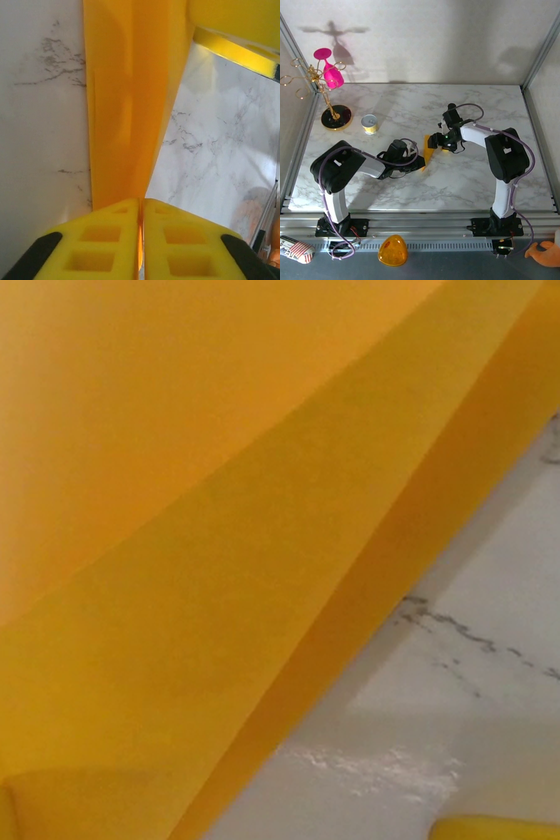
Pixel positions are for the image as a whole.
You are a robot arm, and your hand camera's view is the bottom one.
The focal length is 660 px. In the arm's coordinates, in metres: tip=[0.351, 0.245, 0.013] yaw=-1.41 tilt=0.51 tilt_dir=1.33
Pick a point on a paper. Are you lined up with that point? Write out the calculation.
Paper: at (204, 581)
Going straight down, the gripper lands at: (265, 794)
Gap right in the image ≈ -0.001 m
Gap up in the image ≈ 0.036 m
Image right, in the arm's axes = (cos(yaw), sin(yaw)) = (cos(-1.41), sin(-1.41)) = (0.160, -0.987)
Image up, in the arm's axes = (-sin(yaw), cos(yaw)) = (0.987, 0.160)
Move = gap right * image right + gap up * image up = -0.001 * (0.160, -0.987) + 0.036 * (0.987, 0.160) = (0.035, 0.007) m
Target = tip + move = (0.351, 0.245) + (0.035, 0.007) = (0.386, 0.252) m
Length of the move = sqrt(0.035^2 + 0.007^2) = 0.036 m
Lined up (within 0.02 m)? 0.036 >= 0.02, so no
